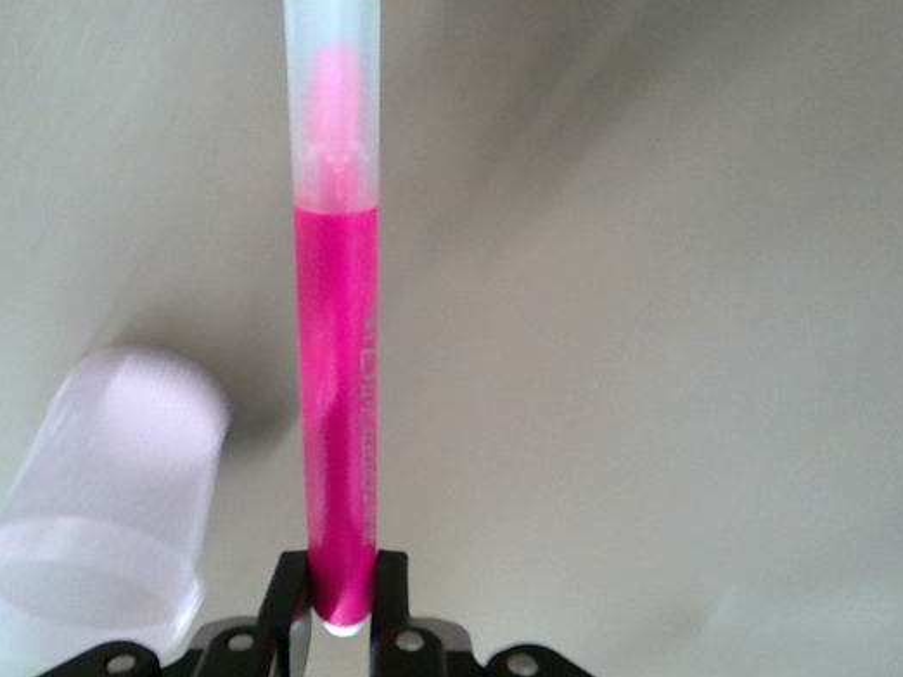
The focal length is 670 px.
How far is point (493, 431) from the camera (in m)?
0.344
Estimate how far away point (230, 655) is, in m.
0.114
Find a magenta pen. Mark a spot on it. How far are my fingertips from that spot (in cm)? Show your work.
Where the fingertips would meet: at (346, 592), depth ~ 16.4 cm
Magenta pen: at (339, 366), depth ~ 12.3 cm
Ahead = object depth - fingertip depth = 12.3 - 16.4 = -4.1 cm
Right of the fingertips ~ 0.2 cm
Down from the fingertips ~ -5.7 cm
Straight-line distance = sqrt(ahead**2 + right**2 + down**2) = sqrt((-4.1)**2 + 0.2**2 + (-5.7)**2) = 7.0 cm
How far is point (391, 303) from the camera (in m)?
0.290
